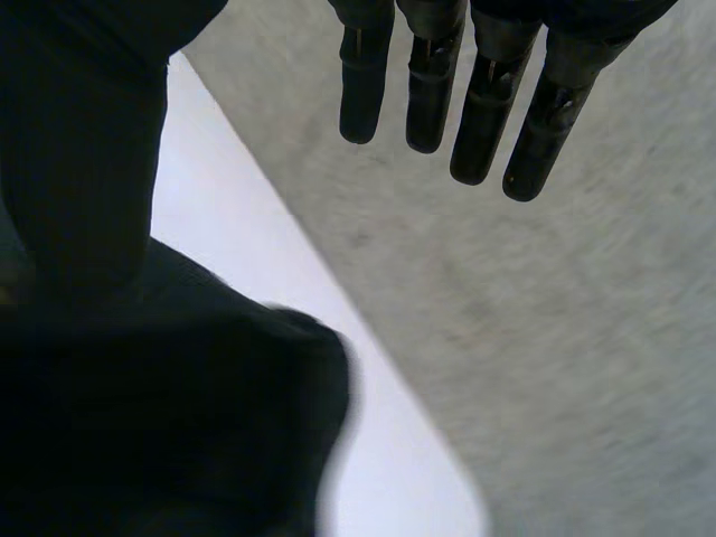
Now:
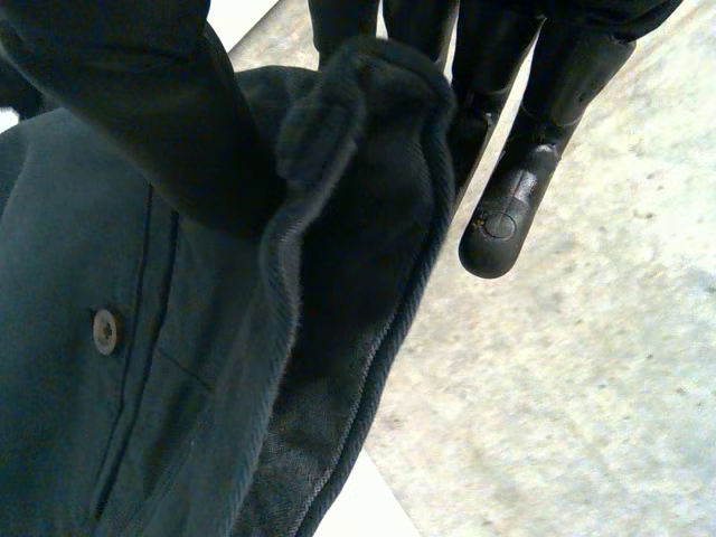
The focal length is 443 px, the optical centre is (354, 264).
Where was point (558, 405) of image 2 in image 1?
[540, 212]
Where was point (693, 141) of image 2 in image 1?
out of view
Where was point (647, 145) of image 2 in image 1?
out of view
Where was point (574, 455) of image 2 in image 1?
[552, 265]
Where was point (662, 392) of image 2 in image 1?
[659, 191]
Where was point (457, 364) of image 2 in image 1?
[431, 171]
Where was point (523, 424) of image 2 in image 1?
[499, 233]
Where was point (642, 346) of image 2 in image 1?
[644, 139]
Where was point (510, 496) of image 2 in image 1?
[479, 311]
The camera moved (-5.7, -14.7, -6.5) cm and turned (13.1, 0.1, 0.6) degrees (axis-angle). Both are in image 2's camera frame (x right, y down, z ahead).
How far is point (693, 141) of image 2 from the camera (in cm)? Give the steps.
In image 1: out of view, so can't triangulate
Depth ~ 62.2 cm
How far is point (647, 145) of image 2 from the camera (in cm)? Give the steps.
In image 1: out of view, so can't triangulate
Depth ~ 64.2 cm
